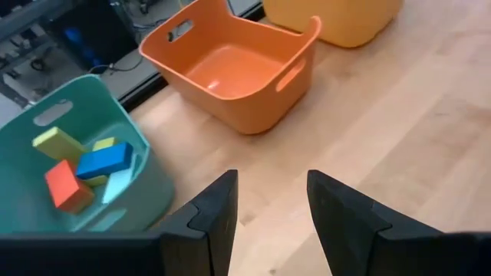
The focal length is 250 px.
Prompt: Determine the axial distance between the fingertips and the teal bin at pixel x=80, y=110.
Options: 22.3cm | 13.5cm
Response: 22.3cm

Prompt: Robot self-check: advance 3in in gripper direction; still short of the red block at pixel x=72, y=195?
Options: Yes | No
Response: Yes

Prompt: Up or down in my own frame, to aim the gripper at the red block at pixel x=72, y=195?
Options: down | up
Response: down

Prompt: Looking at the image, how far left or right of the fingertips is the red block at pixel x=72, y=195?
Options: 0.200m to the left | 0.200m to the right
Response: 0.200m to the left

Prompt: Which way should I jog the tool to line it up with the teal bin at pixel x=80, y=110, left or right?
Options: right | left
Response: left

